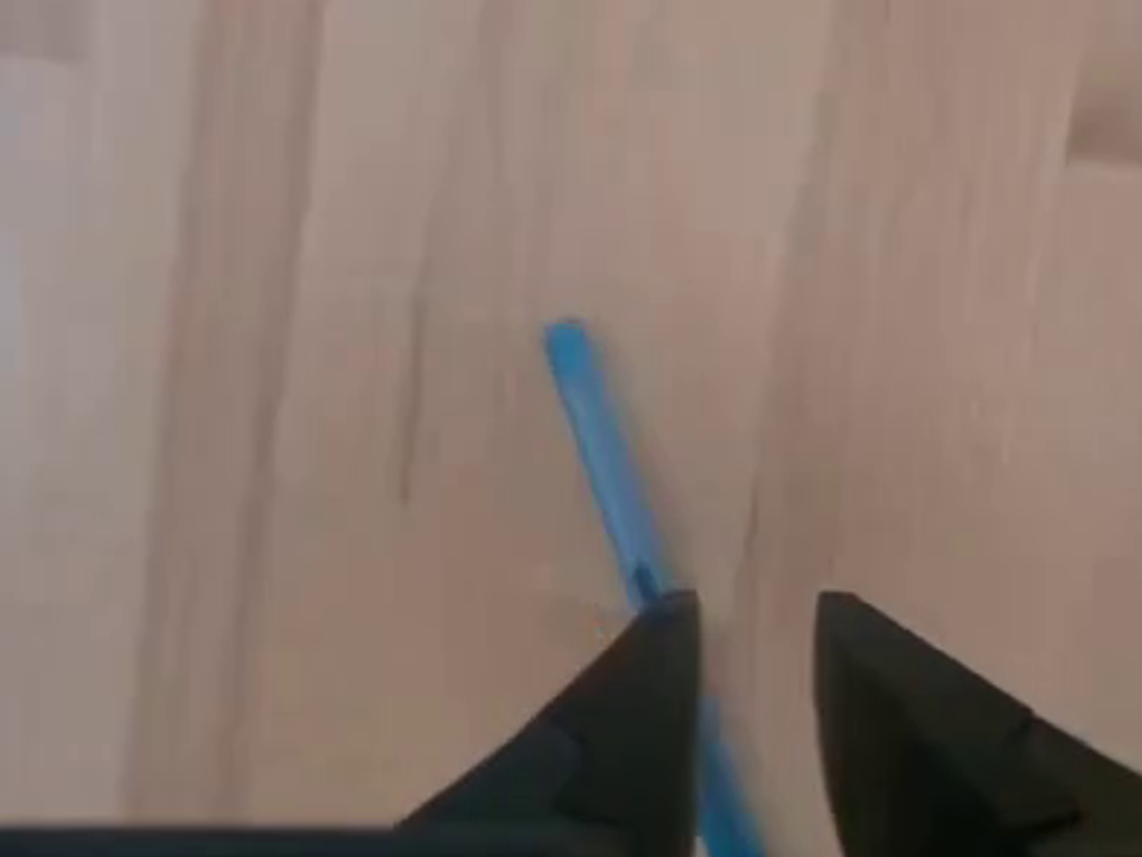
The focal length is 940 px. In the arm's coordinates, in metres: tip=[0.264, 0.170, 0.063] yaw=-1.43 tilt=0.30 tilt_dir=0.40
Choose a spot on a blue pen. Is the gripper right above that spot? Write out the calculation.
Blue pen: at (607, 488)
Going straight down, the gripper lands at: (759, 545)
Error right in the picture ≈ -0.029 m
Error up in the picture ≈ 0.011 m
Picture right, in the arm's axes = (cos(yaw), sin(yaw)) = (cos(-1.43), sin(-1.43)) = (0.140, -0.990)
Picture up, in the arm's axes = (-sin(yaw), cos(yaw)) = (0.990, 0.140)
Move = error right × picture right + error up × picture up = -0.029 × (0.140, -0.990) + 0.011 × (0.990, 0.140) = (0.007, 0.030) m
New position = tip + move = (0.264, 0.170) + (0.007, 0.030) = (0.271, 0.200) m
Distance to move = √(0.007² + 0.030²) = 0.031 m
Lined up (within 0.02 m)? 0.031 ≥ 0.02, so no
